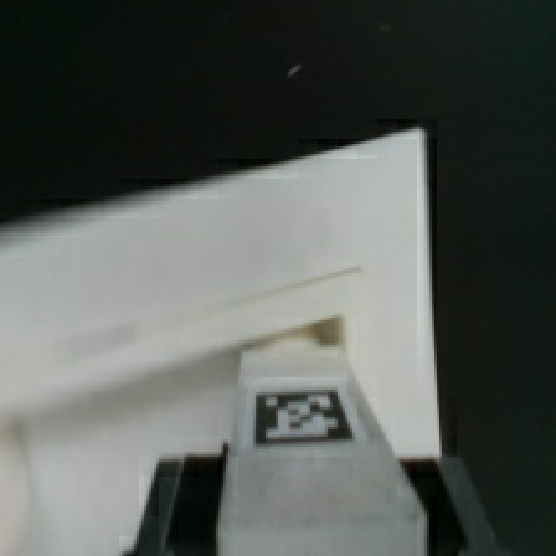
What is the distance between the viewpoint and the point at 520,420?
155 mm

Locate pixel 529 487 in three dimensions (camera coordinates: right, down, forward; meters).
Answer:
(0.099, 0.048, 0.157)

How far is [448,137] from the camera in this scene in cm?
14.3

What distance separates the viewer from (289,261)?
11.7 cm

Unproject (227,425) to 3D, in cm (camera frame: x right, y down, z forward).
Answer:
(-2.1, 3.3, 14.9)

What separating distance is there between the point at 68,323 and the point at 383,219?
9.5cm

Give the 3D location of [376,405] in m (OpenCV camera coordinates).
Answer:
(0.029, 0.023, 0.122)

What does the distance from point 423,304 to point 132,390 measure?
104 millimetres

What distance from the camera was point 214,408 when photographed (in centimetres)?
14.8

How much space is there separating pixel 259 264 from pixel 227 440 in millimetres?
51

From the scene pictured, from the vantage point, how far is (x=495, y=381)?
15.3 centimetres

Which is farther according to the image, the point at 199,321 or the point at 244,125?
the point at 244,125

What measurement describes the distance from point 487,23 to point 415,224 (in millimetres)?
59

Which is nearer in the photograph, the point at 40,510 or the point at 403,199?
the point at 403,199

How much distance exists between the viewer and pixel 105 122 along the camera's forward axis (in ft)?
0.457

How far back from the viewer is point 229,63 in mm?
139

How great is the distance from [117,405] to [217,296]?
0.056 meters

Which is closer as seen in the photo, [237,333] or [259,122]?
[237,333]

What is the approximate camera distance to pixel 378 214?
0.382ft

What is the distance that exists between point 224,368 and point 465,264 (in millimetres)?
93

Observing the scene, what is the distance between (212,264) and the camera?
0.116 metres
